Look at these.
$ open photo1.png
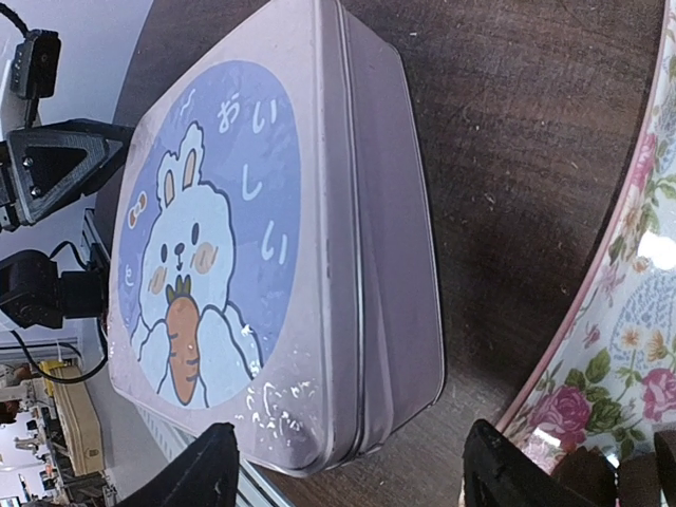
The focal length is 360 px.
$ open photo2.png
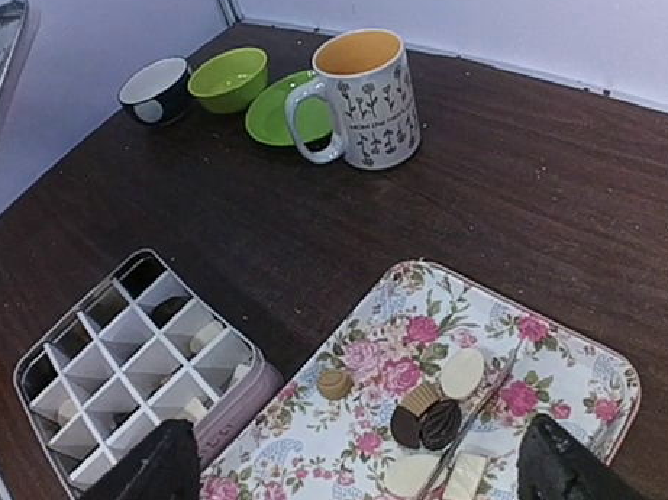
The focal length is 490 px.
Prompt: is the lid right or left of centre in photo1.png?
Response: Left

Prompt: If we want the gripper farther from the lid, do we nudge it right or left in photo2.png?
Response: Right

